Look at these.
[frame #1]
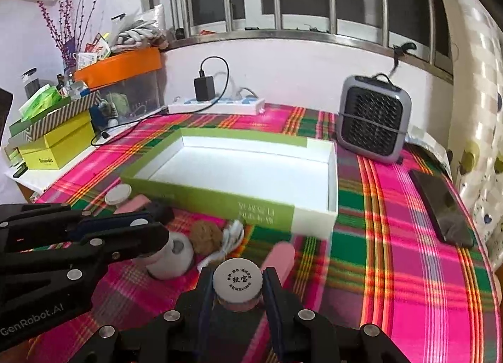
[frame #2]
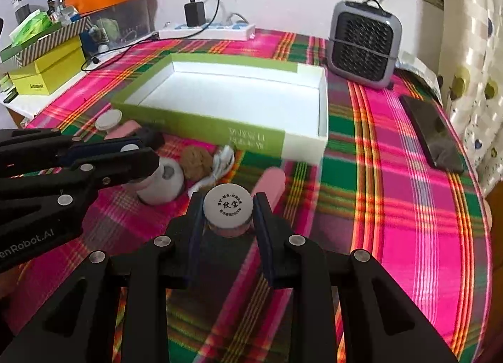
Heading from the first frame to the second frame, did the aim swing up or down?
down

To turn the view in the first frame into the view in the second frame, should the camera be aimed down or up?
down

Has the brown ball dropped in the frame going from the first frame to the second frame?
no

